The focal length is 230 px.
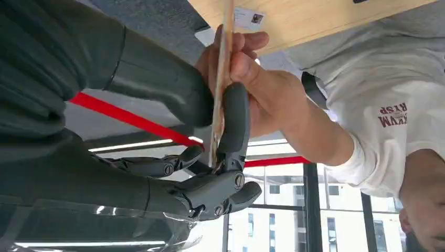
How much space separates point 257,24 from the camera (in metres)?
0.523
